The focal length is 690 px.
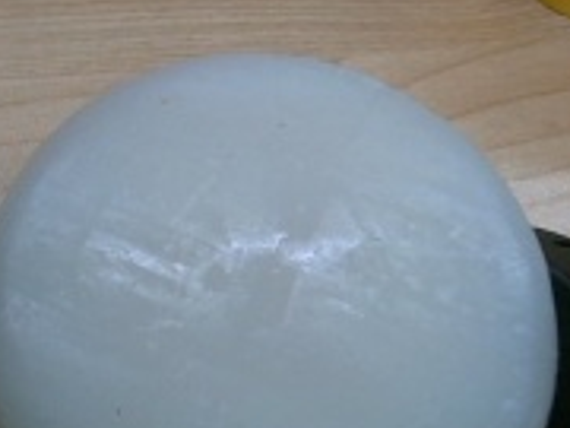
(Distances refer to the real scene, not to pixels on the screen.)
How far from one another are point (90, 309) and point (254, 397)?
0.018 metres

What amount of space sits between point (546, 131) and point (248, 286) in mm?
91

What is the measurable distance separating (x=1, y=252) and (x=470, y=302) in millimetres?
49

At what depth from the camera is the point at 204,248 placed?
6.9 cm

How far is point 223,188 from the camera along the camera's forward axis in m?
0.072

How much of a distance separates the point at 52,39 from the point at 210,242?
0.259 ft

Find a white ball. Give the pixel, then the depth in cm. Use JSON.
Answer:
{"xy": [264, 331], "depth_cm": 6.7}

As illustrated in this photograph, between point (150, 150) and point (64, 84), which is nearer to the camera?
point (150, 150)

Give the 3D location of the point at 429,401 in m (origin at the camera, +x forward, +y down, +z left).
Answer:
(0.068, 0.018, -0.013)

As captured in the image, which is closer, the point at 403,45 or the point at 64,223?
the point at 64,223

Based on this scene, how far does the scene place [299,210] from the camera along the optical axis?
0.236ft

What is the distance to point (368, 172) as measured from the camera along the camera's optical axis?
2.99 inches

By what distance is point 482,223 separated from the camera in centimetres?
7.8

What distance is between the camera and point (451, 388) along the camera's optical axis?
0.070 meters

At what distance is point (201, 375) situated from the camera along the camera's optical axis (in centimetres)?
6.5

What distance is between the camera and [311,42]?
13.9 cm

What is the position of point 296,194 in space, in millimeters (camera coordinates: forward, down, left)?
(73, -2, -1)
